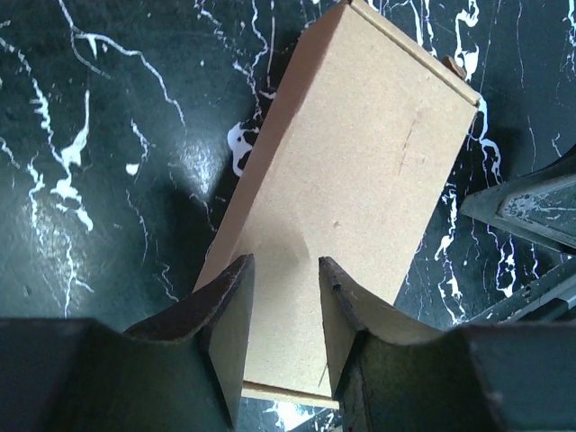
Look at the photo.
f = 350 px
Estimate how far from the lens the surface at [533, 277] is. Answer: 0.315 metres
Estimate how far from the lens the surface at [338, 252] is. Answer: 0.167 metres
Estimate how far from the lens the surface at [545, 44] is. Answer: 0.269 metres
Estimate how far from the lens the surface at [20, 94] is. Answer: 0.150 metres
